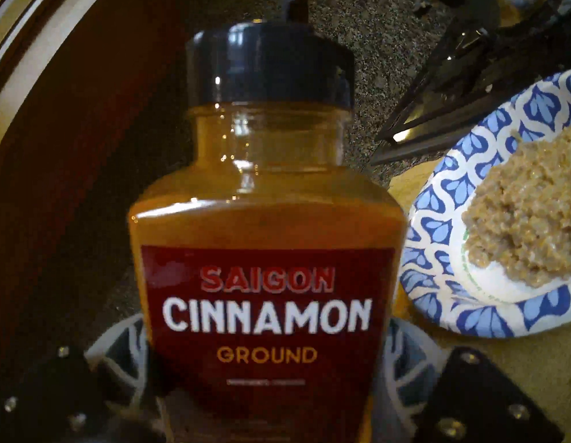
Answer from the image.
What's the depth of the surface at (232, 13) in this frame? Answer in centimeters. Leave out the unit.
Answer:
56.0
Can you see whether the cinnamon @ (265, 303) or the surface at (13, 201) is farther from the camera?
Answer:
surface at (13, 201)
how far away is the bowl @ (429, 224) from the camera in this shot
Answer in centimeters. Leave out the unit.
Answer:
21.3
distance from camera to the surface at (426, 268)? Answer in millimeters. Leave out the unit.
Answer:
182
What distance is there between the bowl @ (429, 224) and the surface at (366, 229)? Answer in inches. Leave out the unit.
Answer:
6.7
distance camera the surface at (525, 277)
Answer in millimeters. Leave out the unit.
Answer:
139
